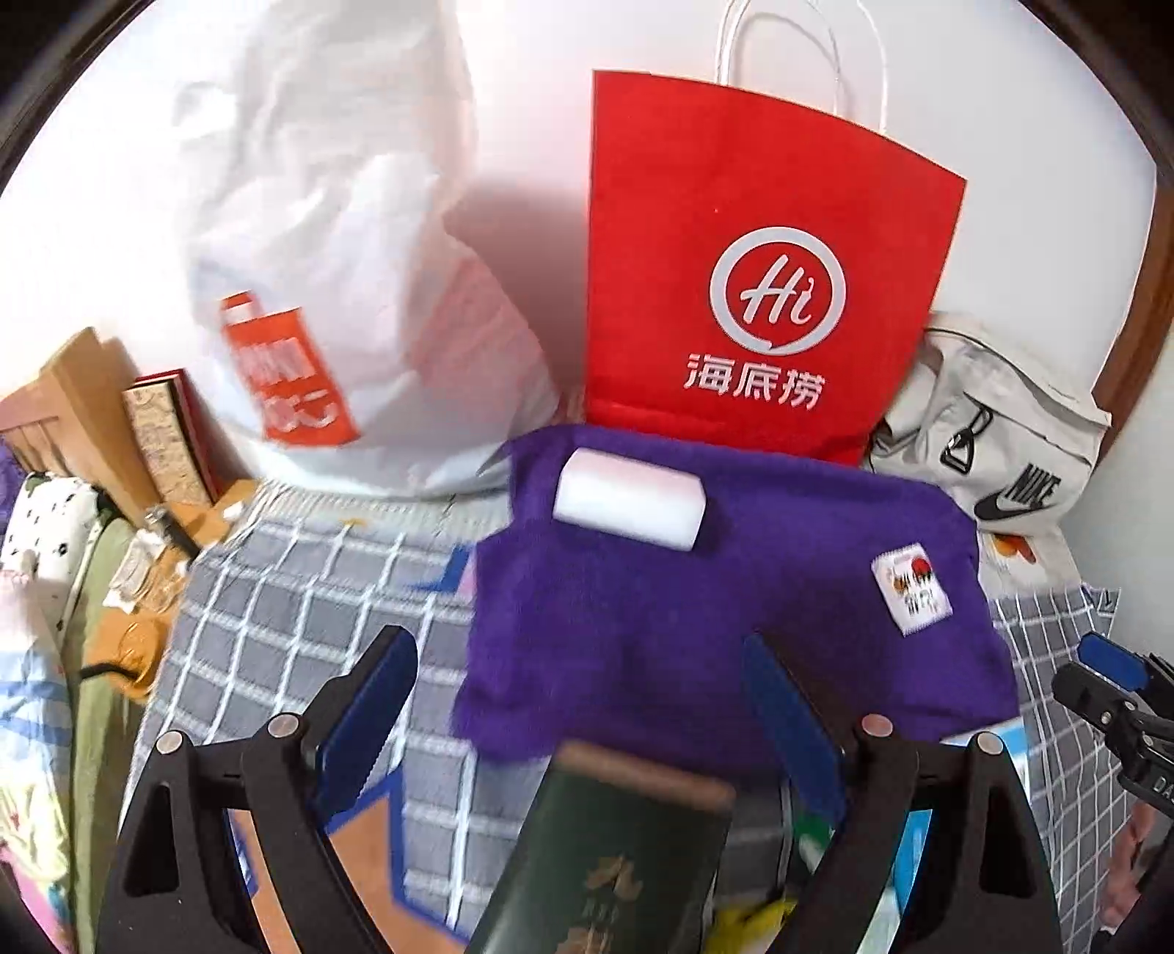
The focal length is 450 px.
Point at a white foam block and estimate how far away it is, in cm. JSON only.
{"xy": [629, 497], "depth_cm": 24.4}
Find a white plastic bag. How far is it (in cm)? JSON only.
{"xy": [331, 294], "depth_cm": 16.0}
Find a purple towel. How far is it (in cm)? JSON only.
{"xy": [698, 624], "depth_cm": 25.3}
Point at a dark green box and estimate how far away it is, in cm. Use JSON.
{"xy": [610, 859], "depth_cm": 13.0}
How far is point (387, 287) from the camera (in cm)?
16.5
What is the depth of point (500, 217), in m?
0.30
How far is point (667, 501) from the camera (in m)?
0.24
